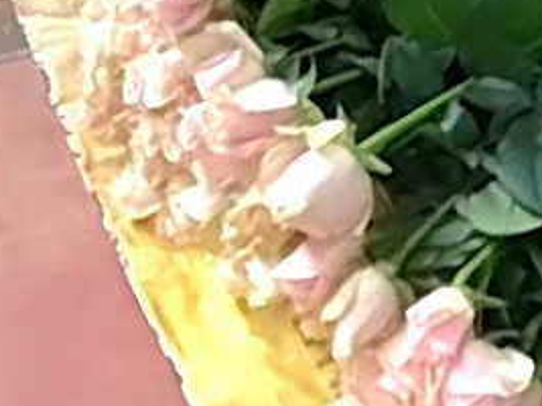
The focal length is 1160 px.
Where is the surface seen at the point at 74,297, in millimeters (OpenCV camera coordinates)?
(-118, 56, 707)

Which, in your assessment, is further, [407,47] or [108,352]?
[108,352]

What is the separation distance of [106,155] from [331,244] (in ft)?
0.92

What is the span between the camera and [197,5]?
1.944 ft

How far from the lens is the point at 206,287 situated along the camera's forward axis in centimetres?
71.7

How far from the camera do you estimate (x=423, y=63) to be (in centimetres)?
57.8

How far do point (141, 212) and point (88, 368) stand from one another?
0.366 feet

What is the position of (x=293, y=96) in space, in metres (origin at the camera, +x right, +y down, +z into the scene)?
(0.011, -0.052, 0.565)

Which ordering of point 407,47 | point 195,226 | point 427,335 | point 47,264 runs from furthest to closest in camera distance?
point 47,264
point 195,226
point 407,47
point 427,335

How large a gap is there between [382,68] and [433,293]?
0.393 ft

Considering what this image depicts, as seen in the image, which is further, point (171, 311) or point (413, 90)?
point (171, 311)

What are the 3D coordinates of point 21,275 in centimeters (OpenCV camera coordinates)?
(-15.6, 4.5, 73.4)

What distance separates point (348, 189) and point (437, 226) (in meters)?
0.05

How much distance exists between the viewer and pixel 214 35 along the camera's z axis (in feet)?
1.90

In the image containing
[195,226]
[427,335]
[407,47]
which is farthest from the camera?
[195,226]

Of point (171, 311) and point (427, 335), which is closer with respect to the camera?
point (427, 335)

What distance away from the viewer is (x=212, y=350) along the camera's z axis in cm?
66.2

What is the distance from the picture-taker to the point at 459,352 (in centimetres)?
51.5

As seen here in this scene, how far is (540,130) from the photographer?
1.849 feet

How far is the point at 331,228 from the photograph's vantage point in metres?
0.54

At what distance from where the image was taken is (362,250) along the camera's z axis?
0.55 m

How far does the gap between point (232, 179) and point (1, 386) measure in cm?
20.0

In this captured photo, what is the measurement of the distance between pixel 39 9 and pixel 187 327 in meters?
0.33
